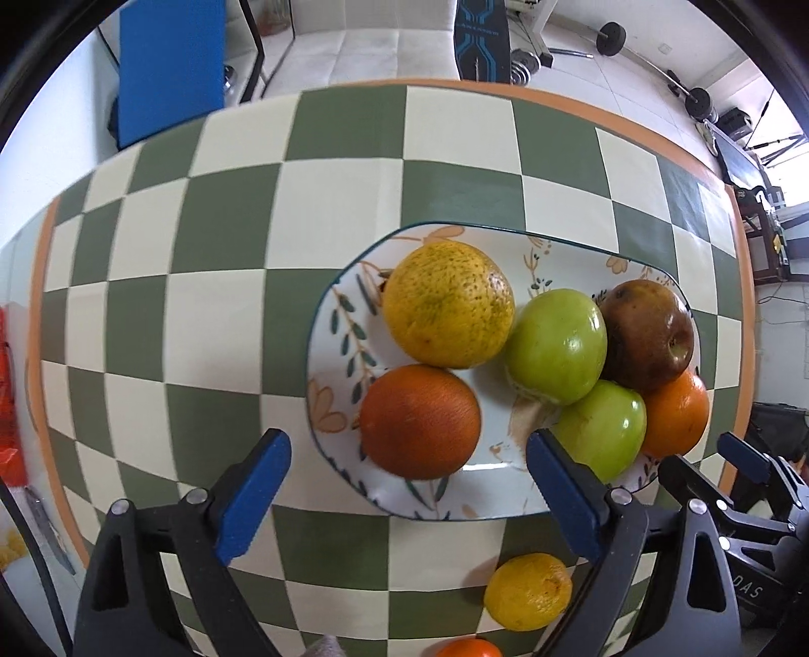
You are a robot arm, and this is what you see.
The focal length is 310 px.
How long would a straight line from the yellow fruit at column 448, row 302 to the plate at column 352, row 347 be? 6.6cm
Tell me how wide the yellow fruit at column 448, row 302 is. 5.5cm
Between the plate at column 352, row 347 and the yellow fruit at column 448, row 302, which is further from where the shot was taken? the plate
